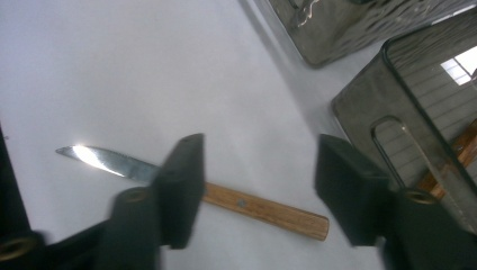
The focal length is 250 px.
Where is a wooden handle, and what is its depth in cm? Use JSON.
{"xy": [300, 222], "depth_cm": 16.5}
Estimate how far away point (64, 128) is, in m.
0.189
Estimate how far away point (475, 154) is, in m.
0.190
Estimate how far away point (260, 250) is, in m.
0.173
